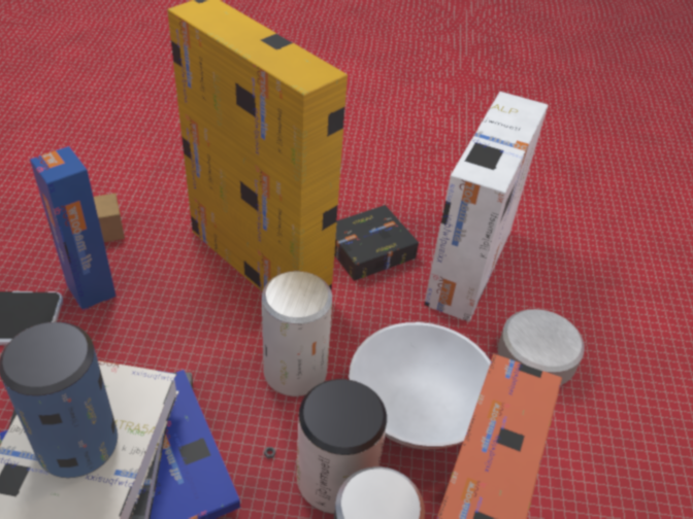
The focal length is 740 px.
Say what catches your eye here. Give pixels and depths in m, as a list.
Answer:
- can (542,342): 0.781 m
- box (483,204): 0.728 m

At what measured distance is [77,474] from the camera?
1.904 ft

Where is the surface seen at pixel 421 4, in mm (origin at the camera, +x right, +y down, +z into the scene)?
(141, -481, 1400)

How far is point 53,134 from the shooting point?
41.08 inches

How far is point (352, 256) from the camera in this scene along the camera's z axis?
863mm

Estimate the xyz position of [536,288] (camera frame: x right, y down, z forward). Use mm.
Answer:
(225, 35, 886)

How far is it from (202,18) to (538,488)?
0.547 metres

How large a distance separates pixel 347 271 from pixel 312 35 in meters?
0.579

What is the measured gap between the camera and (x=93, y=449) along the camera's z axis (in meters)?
0.571

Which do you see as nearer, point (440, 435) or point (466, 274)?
point (440, 435)

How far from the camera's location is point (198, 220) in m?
0.888

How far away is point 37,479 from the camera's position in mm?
584

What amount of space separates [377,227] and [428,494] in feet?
1.109

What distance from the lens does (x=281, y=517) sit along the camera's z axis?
661 millimetres

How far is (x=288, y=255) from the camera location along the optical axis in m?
0.768

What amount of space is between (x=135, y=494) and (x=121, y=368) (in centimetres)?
11.8

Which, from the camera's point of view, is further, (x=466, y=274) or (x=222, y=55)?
(x=466, y=274)

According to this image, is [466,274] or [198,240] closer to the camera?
[466,274]
